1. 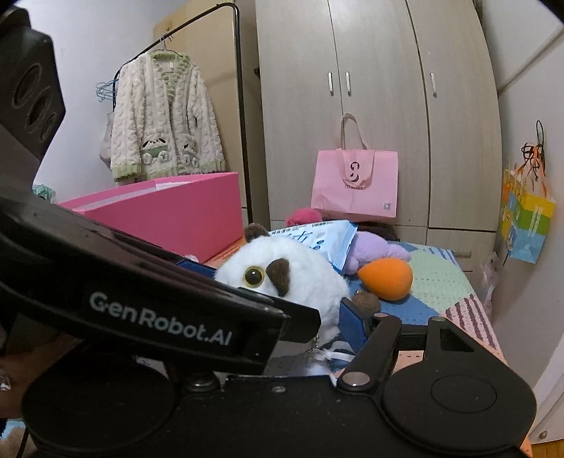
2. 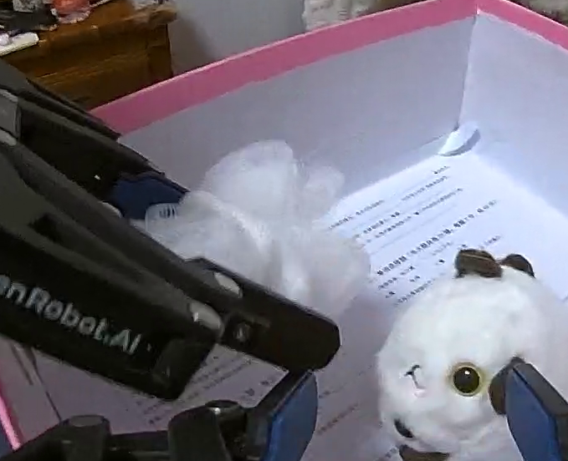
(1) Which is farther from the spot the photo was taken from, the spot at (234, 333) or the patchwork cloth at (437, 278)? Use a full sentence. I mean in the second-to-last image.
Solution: Comparing the spot at (234, 333) with the patchwork cloth at (437, 278), the object at greater depth is the patchwork cloth at (437, 278).
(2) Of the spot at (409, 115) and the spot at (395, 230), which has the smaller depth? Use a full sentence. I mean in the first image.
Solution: Weighing the spot at (409, 115) against the spot at (395, 230) for camera distance, the nearer is the spot at (409, 115).
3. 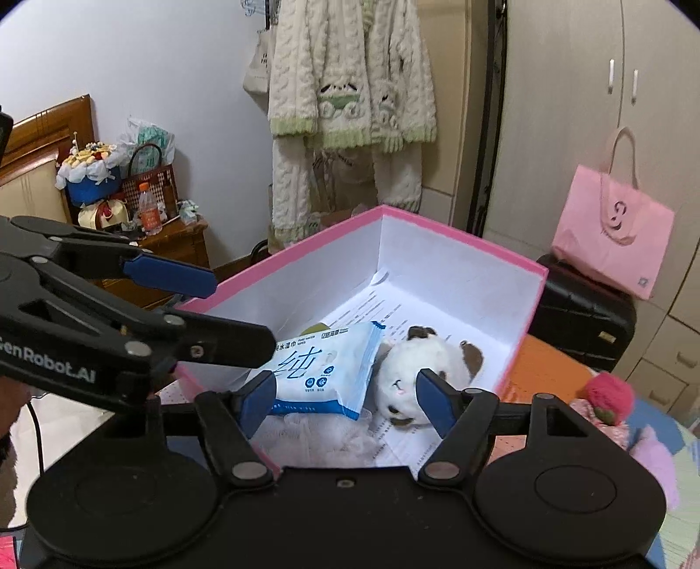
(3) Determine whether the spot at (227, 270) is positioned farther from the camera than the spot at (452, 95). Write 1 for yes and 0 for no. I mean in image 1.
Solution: 0
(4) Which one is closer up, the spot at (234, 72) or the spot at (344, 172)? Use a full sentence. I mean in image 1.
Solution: Out of the spot at (234, 72) and the spot at (344, 172), closest to the camera is the spot at (344, 172).
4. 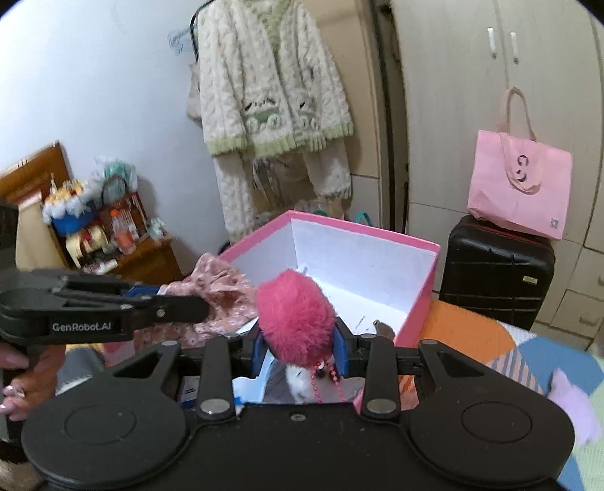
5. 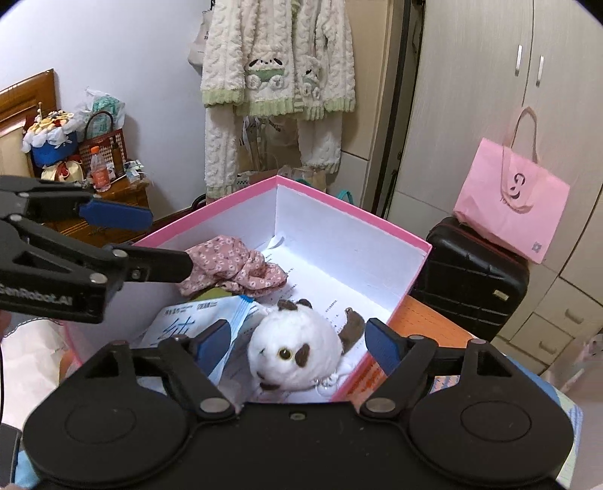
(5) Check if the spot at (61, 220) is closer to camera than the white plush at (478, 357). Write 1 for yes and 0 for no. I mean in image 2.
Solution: 1
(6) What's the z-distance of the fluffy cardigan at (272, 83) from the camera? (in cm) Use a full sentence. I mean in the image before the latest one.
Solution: The fluffy cardigan at (272, 83) lies at roughly 77.7 cm from the camera.
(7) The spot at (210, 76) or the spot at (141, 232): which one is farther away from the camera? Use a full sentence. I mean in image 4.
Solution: Depth comparison of the spot at (210, 76) and the spot at (141, 232): the farther is the spot at (141, 232).
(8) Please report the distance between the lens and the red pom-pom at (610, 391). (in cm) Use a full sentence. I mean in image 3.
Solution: The range from the camera to the red pom-pom at (610, 391) is 22.2 cm.
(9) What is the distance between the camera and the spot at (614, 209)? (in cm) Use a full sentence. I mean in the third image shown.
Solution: The range from the camera to the spot at (614, 209) is 59.2 cm.
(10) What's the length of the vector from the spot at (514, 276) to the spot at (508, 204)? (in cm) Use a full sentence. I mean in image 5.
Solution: From the spot at (514, 276) to the spot at (508, 204) it is 19.9 cm.
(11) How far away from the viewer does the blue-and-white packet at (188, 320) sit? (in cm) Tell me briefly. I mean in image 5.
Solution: The blue-and-white packet at (188, 320) sits 22.6 cm from the camera.
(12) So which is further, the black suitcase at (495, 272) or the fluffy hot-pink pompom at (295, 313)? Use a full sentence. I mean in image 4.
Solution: For the black suitcase at (495, 272) versus the fluffy hot-pink pompom at (295, 313), the deeper object is the black suitcase.
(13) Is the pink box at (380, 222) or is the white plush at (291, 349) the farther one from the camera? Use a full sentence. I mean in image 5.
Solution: As for the pink box at (380, 222) and the white plush at (291, 349), the farther away is the pink box.
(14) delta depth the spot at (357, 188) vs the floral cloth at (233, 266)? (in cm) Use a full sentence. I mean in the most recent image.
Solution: How much farther the spot at (357, 188) is than the floral cloth at (233, 266) from the camera: 92.2 cm.
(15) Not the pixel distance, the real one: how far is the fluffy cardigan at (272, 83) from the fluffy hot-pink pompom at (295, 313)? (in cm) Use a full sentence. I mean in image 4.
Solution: The direct distance between the fluffy cardigan at (272, 83) and the fluffy hot-pink pompom at (295, 313) works out to 89.1 cm.
